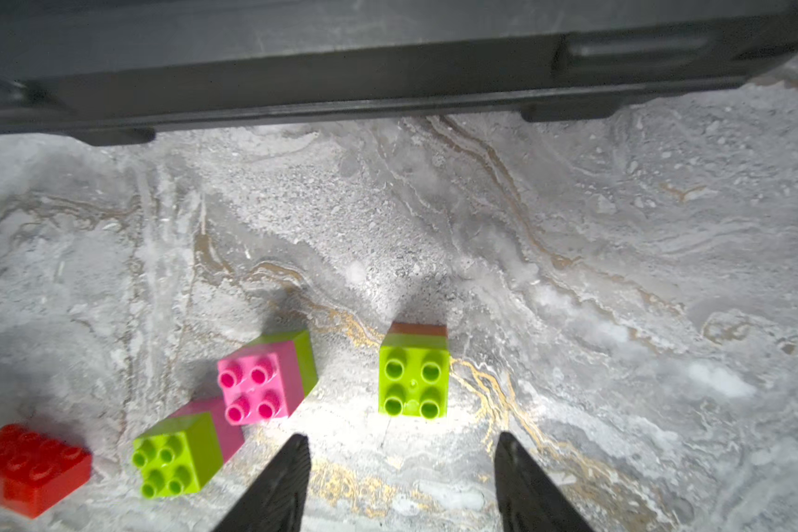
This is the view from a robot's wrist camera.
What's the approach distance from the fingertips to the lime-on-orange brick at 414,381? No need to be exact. The forward offset of the lime-on-orange brick at 414,381 from the gripper's fingertips along the approach axis is 4 centimetres.
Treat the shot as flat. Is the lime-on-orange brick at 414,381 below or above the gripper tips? The lime-on-orange brick at 414,381 appears above the gripper tips in the shot.
